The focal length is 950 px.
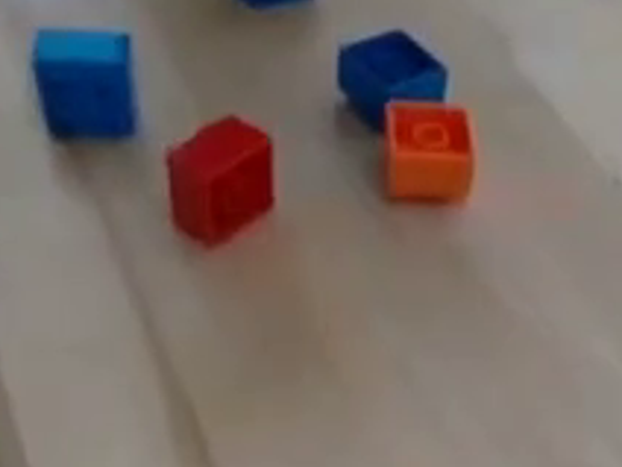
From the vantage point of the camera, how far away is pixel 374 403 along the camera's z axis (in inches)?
11.55

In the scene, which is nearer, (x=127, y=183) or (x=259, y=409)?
(x=259, y=409)

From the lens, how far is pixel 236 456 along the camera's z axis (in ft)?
0.91

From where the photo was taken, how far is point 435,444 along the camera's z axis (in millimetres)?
282

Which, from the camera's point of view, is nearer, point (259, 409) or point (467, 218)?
point (259, 409)

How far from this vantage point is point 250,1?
451mm

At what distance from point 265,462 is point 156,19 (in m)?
0.23

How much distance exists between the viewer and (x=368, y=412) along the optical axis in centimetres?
29.1

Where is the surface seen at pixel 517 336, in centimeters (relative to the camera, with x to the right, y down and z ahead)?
(7.0, 3.4, 31.5)

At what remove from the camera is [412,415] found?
0.951ft

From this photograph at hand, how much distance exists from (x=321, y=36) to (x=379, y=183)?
99 millimetres

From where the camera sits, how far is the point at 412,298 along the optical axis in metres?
0.33

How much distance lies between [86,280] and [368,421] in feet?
0.34

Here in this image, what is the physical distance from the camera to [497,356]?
1.012ft

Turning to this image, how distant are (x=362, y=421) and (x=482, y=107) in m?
0.17

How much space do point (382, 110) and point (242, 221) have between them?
0.253 ft

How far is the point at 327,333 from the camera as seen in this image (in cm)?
31.4

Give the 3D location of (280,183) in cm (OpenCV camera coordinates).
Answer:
(-1.0, -1.8, 36.8)

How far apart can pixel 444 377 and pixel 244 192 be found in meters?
0.10

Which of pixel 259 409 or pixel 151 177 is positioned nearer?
pixel 259 409

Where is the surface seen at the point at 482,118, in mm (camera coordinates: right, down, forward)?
(73, -48, 404)
